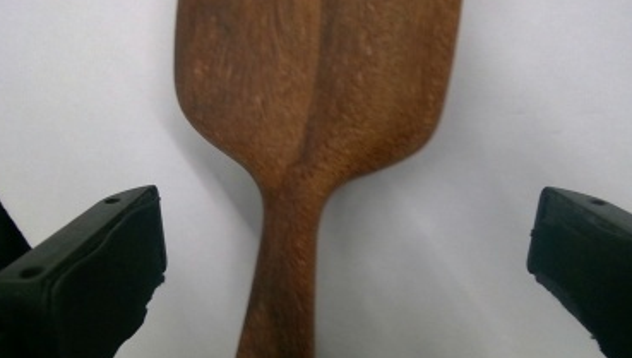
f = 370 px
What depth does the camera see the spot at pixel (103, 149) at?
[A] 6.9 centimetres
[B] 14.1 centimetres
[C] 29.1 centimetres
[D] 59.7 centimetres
B

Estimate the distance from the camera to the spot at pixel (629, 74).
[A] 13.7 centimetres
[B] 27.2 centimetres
A

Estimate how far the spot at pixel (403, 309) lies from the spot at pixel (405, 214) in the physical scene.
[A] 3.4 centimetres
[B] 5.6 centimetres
A

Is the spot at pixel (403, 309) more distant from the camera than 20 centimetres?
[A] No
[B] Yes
A

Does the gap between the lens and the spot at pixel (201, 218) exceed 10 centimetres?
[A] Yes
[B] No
A

